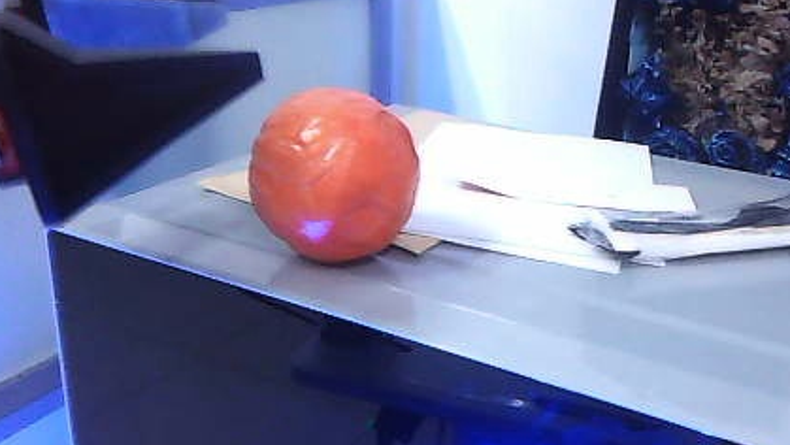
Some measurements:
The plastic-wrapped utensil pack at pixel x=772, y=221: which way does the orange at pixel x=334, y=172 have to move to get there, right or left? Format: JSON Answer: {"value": "right"}
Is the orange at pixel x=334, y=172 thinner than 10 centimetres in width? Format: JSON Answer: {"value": true}
